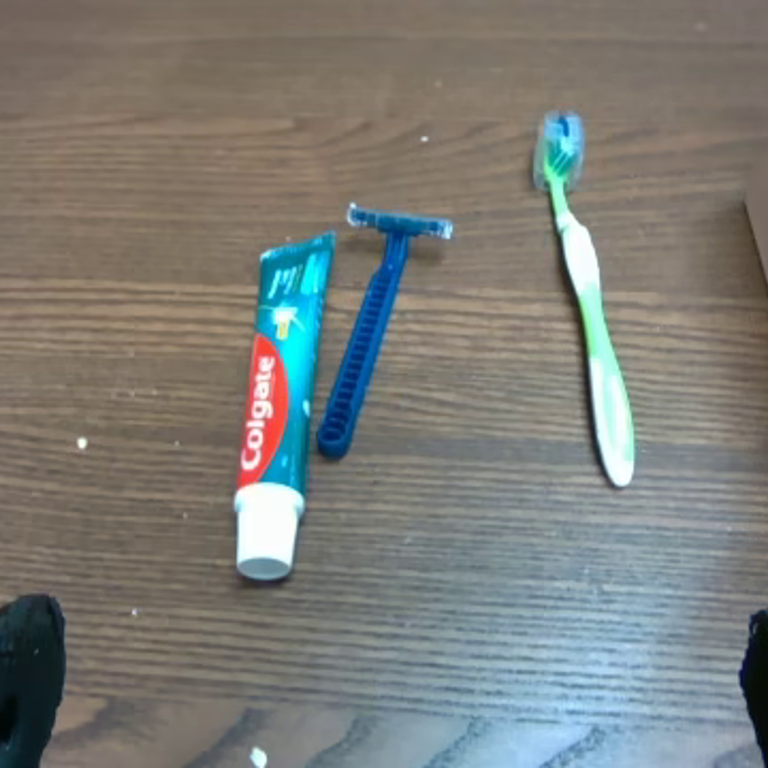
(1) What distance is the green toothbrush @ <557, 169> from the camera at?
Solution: The camera sees the green toothbrush @ <557, 169> at a depth of 0.310 m.
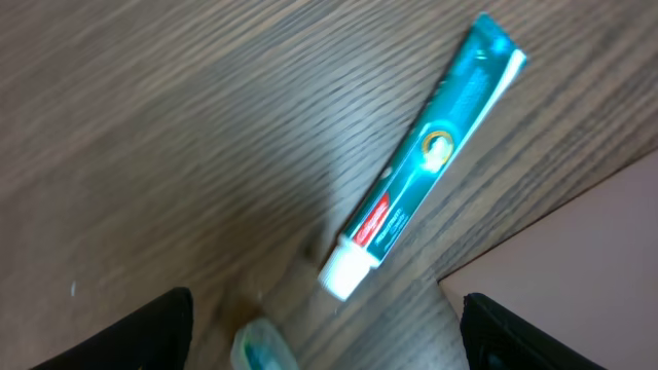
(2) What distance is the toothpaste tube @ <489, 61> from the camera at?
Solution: The camera sees the toothpaste tube @ <489, 61> at a depth of 0.156 m.
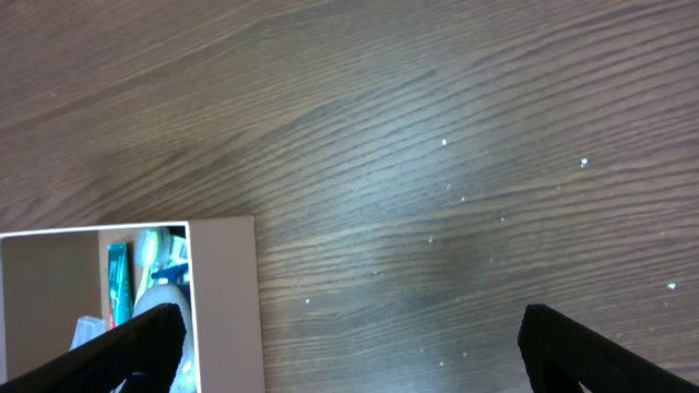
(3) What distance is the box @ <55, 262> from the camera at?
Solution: The camera sees the box @ <55, 262> at a depth of 0.340 m.
